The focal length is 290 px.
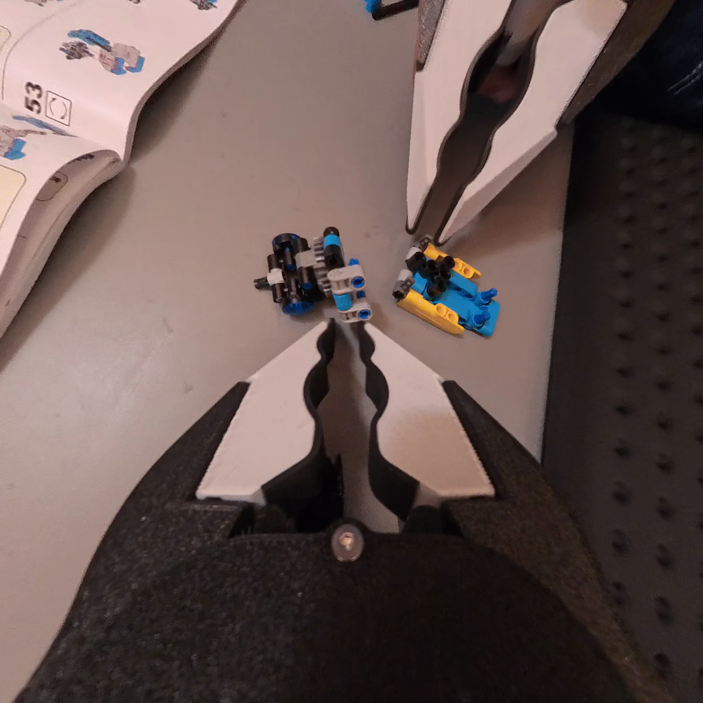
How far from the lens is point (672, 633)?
0.131 meters

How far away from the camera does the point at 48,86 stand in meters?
0.141

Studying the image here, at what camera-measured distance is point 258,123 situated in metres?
0.176

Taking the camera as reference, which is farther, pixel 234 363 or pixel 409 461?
pixel 234 363

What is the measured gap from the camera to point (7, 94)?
14.1cm

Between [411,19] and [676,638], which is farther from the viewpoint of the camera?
[411,19]

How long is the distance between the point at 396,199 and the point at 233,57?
13.3 cm

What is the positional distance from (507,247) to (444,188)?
0.057 metres

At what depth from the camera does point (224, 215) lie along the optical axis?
159 millimetres

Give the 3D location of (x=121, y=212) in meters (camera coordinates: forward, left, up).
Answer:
(0.147, 0.115, 0.069)

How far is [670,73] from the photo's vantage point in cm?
19.6

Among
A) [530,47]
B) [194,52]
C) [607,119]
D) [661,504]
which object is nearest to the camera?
[530,47]

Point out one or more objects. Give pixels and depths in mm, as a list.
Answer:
- black perforated mat (627, 342): 168 mm
- open instruction booklet (76, 95): 143 mm

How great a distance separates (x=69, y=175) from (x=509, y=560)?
21.1 centimetres

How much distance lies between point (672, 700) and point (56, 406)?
18.8 cm

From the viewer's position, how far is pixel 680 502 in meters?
0.147

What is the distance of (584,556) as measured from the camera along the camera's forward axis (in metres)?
0.054

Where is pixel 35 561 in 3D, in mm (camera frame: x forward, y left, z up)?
(111, 119, -79)
